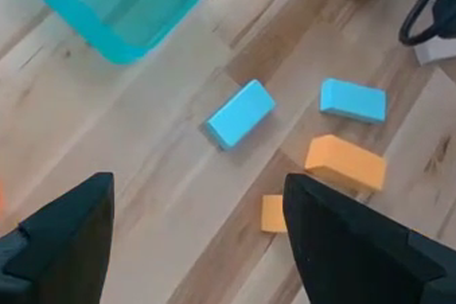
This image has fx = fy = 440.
Q1. If you pull the orange cube at 342,163 toward the centre of the photo, on which side of it are you, right or left?
A: left
B: right
A1. A: left

Q2. Sideways bump of the orange cube at 342,163 with the gripper: trailing edge is right or left, camera view?
A: left
B: right
A2. A: left

